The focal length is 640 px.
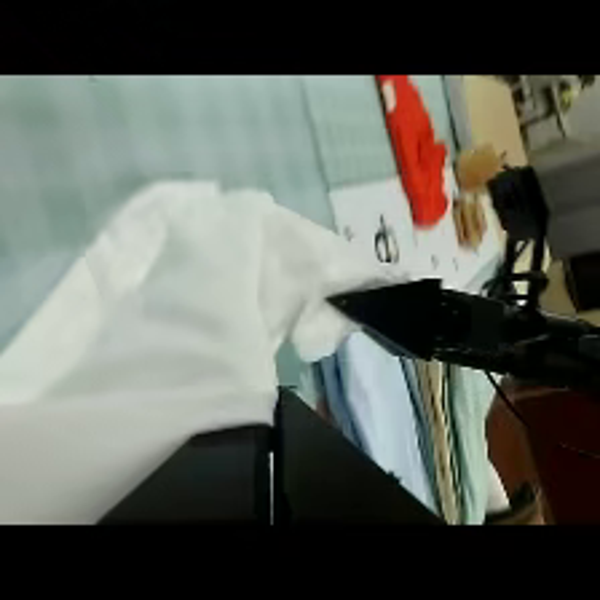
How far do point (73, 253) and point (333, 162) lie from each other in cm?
52.7

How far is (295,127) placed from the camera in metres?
0.83

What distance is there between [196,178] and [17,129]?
0.674 ft

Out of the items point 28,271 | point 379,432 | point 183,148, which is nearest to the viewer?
point 28,271

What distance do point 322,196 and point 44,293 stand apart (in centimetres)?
49.0

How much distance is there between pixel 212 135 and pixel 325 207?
0.25m

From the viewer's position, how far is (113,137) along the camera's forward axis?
52.5 cm

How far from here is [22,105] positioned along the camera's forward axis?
0.45 m

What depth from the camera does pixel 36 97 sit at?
46.7 cm

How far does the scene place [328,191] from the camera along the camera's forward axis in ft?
2.90

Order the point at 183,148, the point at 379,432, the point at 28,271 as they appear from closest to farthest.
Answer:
1. the point at 28,271
2. the point at 183,148
3. the point at 379,432

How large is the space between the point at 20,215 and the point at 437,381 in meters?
0.76

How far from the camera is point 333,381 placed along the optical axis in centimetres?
78.9

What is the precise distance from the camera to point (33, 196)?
1.479 feet

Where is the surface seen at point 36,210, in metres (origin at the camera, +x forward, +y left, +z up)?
(0.452, 0.171, 0.071)

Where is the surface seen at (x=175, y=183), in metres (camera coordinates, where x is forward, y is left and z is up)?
(0.589, 0.095, 0.116)

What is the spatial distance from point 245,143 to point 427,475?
1.844 ft

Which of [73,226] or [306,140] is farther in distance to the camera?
[306,140]

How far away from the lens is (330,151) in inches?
36.10

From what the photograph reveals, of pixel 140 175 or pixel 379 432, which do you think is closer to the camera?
pixel 140 175

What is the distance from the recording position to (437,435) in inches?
40.06

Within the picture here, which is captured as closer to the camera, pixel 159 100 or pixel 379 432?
pixel 159 100

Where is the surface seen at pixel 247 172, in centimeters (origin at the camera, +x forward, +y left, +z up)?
(70.1, 3.5, 15.0)
